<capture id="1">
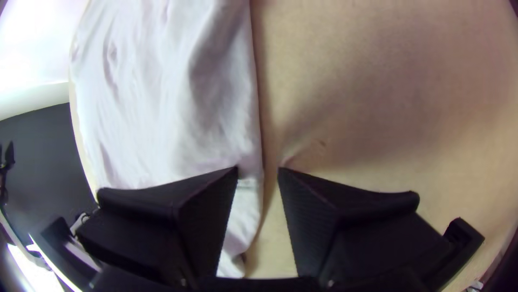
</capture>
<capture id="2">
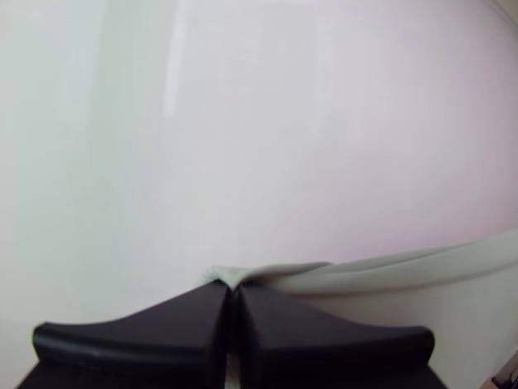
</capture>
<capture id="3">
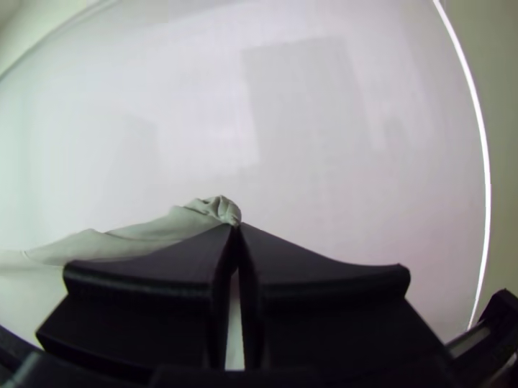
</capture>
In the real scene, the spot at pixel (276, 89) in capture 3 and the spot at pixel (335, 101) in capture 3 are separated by 12 centimetres, point to point.
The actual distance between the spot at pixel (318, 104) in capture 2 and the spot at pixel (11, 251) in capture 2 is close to 52 centimetres.
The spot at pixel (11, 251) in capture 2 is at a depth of 34 centimetres.
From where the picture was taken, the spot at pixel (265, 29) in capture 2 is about 33 centimetres away.
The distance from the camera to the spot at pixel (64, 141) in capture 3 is 49 centimetres.
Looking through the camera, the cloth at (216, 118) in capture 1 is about 12 centimetres away.
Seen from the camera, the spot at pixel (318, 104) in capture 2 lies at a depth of 34 centimetres.
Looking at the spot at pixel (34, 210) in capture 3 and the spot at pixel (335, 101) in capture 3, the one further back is the spot at pixel (34, 210) in capture 3.
